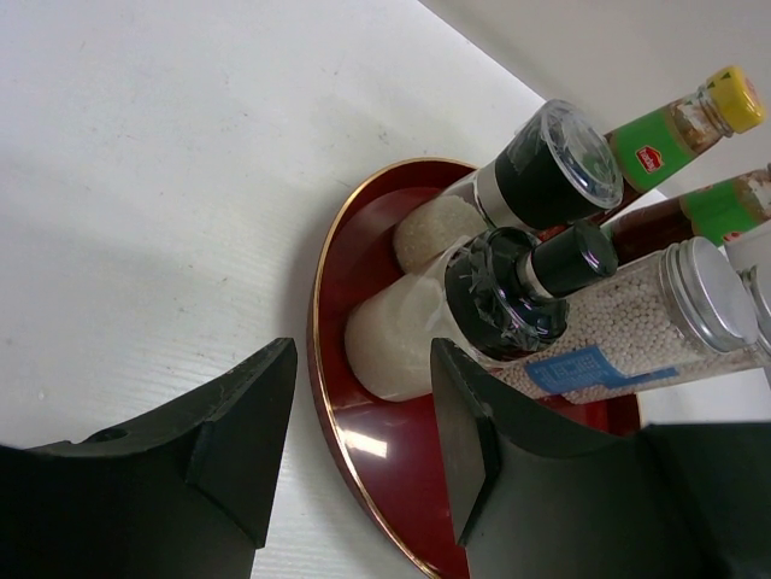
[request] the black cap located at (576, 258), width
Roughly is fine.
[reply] About 0.02 m.
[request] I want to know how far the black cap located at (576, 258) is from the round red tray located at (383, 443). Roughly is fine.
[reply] About 0.15 m.
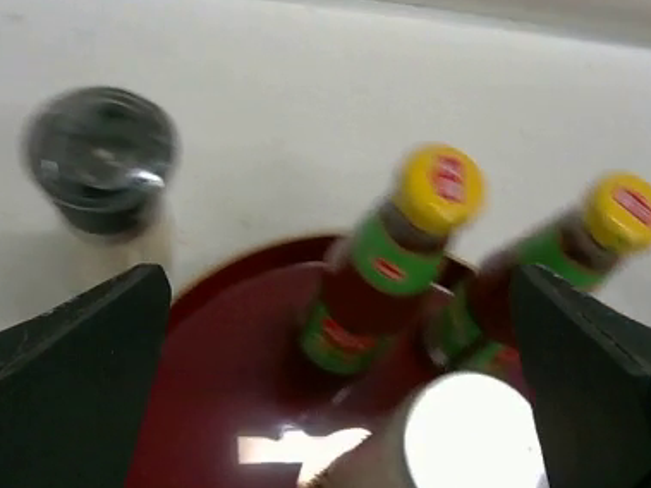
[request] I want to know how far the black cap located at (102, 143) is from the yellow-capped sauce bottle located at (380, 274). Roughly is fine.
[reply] About 0.13 m.
